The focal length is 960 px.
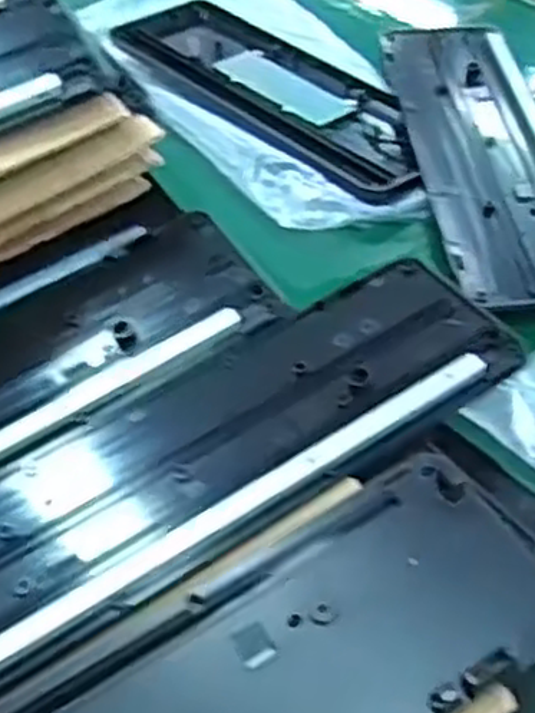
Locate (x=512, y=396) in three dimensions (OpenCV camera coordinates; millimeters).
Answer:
(132, 22, 510)

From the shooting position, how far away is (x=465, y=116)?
2.369 ft

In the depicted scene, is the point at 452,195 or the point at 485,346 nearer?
the point at 485,346

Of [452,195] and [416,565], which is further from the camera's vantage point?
[452,195]

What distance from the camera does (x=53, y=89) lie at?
522mm

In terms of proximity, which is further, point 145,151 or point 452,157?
point 452,157

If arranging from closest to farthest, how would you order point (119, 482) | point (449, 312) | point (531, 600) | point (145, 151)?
point (531, 600) → point (119, 482) → point (449, 312) → point (145, 151)

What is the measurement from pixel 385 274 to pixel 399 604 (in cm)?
21.1

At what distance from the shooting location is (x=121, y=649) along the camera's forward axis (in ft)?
1.282

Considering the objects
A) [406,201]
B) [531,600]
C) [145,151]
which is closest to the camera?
[531,600]

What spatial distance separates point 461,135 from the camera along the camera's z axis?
70.7cm

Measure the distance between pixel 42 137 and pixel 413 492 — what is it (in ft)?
0.910

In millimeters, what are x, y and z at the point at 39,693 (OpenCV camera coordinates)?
(-91, 134, 383)

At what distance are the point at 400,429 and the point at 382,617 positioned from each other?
0.327 ft

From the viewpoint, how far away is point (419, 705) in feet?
1.154

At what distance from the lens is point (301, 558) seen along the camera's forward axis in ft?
1.315

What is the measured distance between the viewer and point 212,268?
1.779 feet

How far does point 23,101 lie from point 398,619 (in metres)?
0.329

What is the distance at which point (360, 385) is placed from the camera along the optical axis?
0.472 meters

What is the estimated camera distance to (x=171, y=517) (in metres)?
0.438

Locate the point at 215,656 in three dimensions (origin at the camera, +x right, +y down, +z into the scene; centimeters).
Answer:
(-2.1, 12.0, 38.0)

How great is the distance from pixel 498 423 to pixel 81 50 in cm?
30.7

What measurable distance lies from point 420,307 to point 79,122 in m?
0.208
